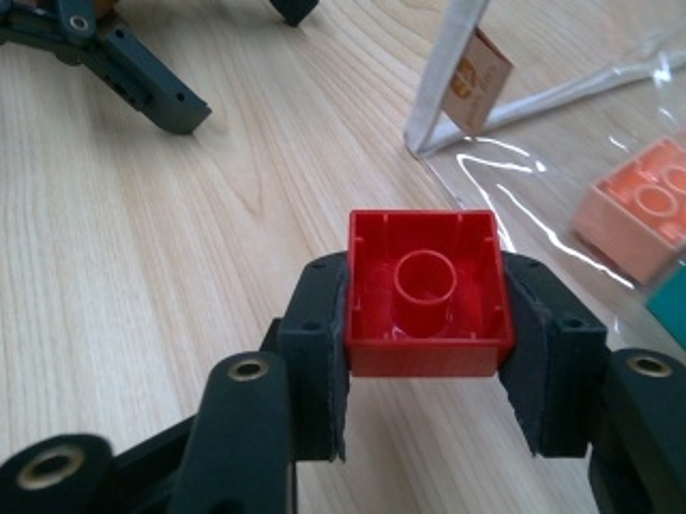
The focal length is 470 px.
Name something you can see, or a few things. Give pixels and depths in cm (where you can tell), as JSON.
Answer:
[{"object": "red brick", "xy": [425, 294]}, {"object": "orange brick", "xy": [663, 202], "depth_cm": 13.8}]

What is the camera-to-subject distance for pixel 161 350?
5.63 inches

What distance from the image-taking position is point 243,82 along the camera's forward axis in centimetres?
21.8

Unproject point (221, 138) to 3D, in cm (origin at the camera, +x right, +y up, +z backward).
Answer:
(-4.9, 4.9, -19.6)

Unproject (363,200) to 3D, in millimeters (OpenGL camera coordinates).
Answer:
(8, 21, -173)

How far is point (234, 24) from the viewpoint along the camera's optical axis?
246 mm

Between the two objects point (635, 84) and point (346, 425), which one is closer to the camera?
point (346, 425)

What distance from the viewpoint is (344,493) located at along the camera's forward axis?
0.118 m

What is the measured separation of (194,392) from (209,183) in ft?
0.267

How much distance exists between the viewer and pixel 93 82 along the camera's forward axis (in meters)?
0.220

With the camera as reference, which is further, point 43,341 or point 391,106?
point 391,106

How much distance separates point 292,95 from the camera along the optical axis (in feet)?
0.692

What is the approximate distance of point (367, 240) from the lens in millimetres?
97

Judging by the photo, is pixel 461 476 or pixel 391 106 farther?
pixel 391 106

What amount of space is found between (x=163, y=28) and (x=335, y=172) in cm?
13.6

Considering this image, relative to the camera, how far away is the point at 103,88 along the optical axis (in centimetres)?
21.7

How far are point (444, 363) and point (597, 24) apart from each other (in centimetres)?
24.0

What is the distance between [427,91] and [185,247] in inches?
3.91
